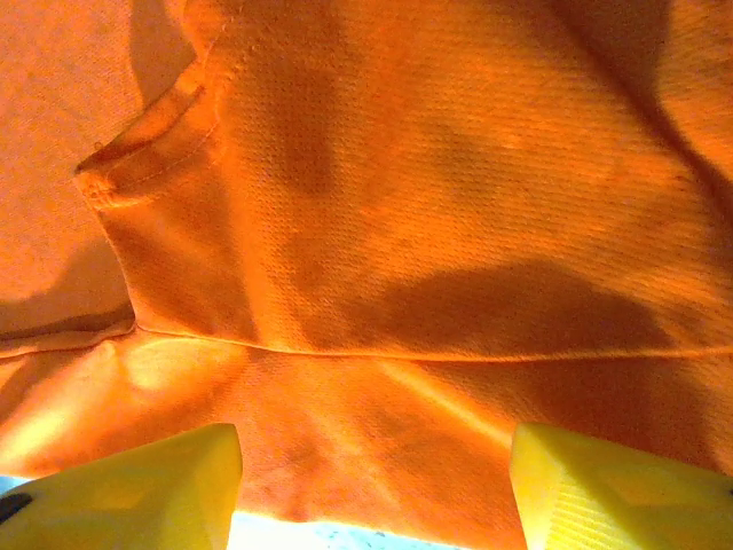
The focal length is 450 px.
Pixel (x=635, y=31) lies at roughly 8.2 centimeters from the camera.
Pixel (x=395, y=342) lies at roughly 12.5 centimeters from the camera.
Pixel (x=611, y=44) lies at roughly 8.5 centimeters from the camera.
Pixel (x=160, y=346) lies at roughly 16.8 centimeters from the camera.
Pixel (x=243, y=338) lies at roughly 14.9 centimeters from the camera.
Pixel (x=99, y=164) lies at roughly 14.6 centimeters from the camera.
